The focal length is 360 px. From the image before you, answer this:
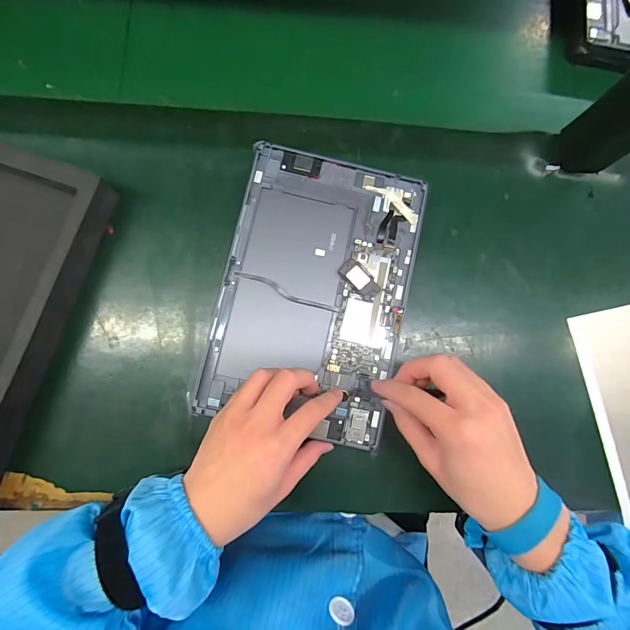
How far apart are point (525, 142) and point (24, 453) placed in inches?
22.86

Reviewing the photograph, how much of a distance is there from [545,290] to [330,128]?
274mm

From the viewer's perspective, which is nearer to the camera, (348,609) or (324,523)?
(348,609)

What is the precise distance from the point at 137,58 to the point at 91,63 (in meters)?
0.047

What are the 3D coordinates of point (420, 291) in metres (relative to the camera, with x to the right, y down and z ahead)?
(0.106, -0.024, 0.366)

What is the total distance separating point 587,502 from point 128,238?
51.7 centimetres

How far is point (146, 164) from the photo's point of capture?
0.356 meters

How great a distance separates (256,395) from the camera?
0.908 feet

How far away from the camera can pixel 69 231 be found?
31.0 centimetres

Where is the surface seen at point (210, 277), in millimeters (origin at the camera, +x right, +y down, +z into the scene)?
(-102, -36, 357)

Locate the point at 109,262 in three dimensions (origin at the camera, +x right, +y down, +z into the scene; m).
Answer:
(-0.197, -0.050, 0.349)

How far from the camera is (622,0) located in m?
0.413

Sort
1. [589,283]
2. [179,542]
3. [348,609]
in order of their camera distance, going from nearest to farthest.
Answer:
[179,542] → [348,609] → [589,283]

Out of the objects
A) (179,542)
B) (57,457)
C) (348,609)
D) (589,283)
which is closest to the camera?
(179,542)

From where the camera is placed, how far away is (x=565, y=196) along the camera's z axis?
38.4 centimetres

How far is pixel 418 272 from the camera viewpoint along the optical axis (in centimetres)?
36.8

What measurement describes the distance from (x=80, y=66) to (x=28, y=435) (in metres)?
0.375

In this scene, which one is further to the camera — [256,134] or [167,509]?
[256,134]

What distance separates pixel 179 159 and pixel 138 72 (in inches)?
4.80

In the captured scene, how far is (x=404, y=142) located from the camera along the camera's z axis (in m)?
0.380

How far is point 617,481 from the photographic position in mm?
361

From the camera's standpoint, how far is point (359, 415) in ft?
1.059

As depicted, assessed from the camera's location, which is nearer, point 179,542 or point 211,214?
point 179,542
